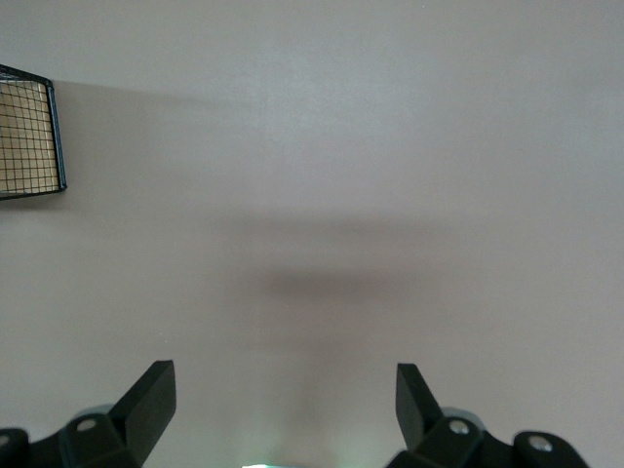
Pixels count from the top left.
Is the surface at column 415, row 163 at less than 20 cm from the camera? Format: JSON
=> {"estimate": false}
